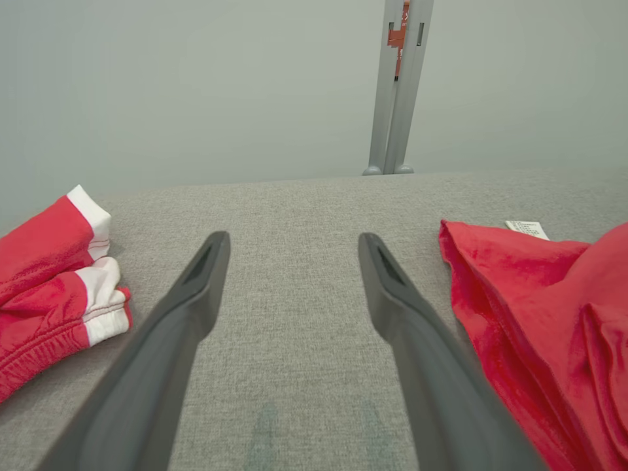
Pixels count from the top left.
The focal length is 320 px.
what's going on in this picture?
two gripper fingers reach out over a grey fabric-like surface, with red and white cloth on the left, red cloth on the right, and a metal post by a pale wall at the back.
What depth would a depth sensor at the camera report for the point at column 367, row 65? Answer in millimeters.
565 mm
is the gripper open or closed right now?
it's open
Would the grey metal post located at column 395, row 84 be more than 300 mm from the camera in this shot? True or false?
true
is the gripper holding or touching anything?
no, nothing
